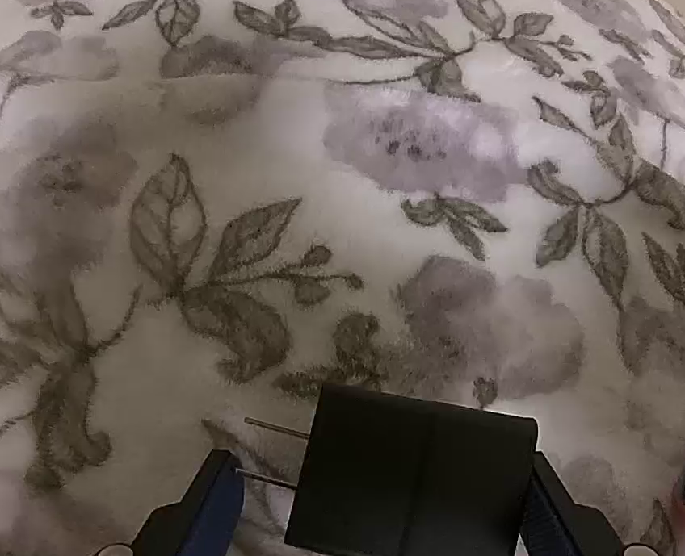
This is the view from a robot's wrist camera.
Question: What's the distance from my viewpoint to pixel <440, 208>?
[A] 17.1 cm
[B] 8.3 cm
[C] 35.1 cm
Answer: A

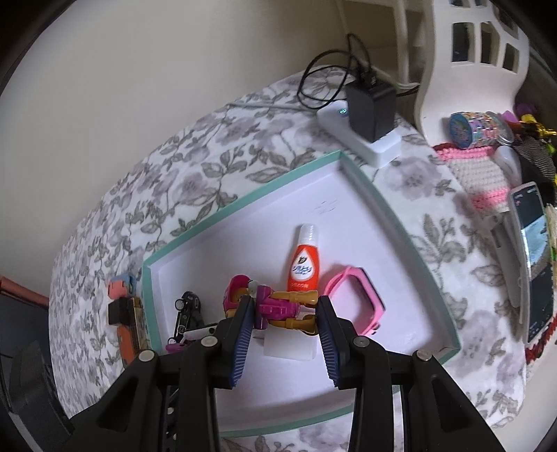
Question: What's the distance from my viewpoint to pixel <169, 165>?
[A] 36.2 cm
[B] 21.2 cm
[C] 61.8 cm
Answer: A

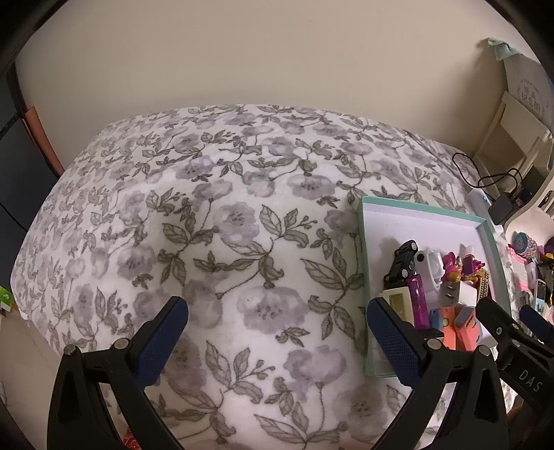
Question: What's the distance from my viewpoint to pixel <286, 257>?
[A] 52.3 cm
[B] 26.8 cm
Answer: B

